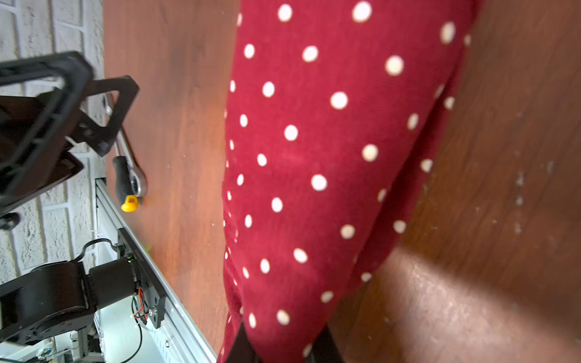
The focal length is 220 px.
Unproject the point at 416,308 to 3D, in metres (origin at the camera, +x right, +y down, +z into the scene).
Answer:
(0.067, 0.062, 0.118)

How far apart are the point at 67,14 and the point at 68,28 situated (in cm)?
2.3

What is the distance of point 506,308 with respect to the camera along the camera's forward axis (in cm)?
9.6

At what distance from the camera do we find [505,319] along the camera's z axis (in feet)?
0.317

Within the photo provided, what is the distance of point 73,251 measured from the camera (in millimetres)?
586

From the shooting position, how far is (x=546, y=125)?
8.2 cm

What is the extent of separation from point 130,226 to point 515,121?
513 mm

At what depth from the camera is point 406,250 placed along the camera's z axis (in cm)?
11.7

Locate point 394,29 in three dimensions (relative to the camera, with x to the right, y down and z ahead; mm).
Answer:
(24, -33, 50)

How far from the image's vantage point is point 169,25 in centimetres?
24.0

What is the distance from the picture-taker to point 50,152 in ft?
0.450

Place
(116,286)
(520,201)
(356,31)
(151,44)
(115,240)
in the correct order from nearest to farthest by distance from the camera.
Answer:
1. (356,31)
2. (520,201)
3. (151,44)
4. (116,286)
5. (115,240)

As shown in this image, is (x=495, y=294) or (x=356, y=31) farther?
(x=495, y=294)

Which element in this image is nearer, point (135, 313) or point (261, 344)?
point (261, 344)

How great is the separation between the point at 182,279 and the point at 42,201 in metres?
0.490

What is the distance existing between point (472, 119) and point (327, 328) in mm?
99

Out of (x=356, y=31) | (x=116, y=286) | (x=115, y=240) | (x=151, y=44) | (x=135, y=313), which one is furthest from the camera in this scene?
(x=115, y=240)

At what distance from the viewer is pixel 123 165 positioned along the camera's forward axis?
35.6 centimetres

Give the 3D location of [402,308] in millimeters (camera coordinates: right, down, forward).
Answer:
(62, 65, 122)

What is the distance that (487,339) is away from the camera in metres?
0.101

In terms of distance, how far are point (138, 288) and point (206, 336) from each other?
0.186 metres

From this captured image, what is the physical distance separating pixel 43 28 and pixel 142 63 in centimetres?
30.9
